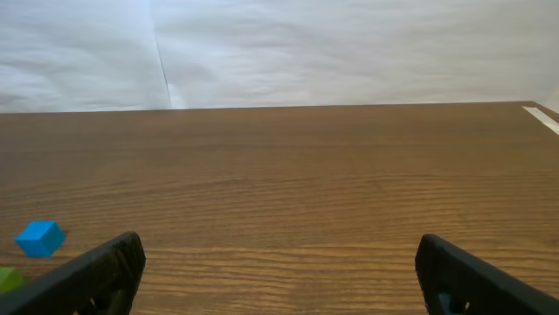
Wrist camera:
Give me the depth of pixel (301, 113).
59.9 centimetres.
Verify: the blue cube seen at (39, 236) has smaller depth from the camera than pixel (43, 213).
yes
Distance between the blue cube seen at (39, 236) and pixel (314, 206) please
Approximately 30.3 centimetres.
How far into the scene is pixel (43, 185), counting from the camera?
Roughly 41.0 centimetres.
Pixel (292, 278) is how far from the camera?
Estimated at 27.8 centimetres.
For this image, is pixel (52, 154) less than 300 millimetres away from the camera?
no
